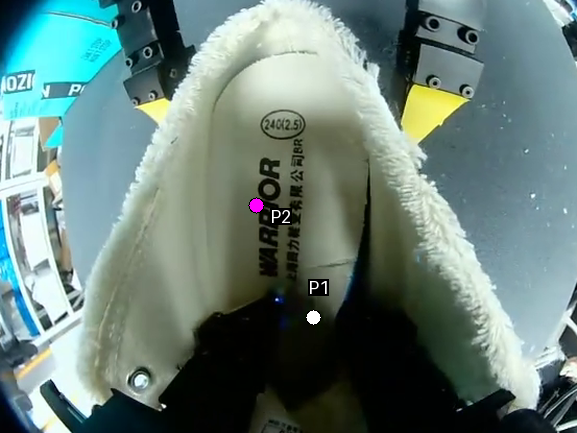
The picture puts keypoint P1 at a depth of 89 mm.
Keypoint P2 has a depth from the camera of 85 mm.
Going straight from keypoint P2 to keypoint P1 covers 54 mm.
